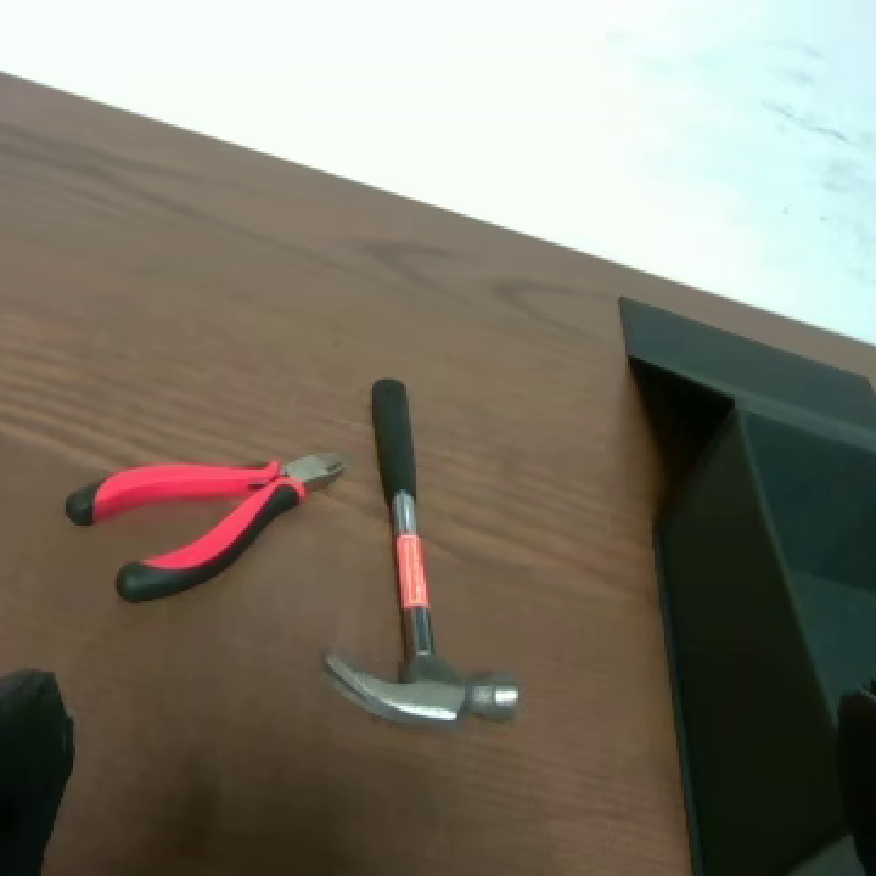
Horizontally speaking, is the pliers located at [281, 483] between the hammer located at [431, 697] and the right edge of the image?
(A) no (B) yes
(A)
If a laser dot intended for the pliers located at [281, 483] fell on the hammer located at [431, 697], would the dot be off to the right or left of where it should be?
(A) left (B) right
(B)
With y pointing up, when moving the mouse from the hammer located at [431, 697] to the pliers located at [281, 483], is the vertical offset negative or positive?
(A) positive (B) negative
(A)
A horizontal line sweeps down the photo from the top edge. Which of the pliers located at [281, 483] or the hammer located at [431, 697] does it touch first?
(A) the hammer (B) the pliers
(B)
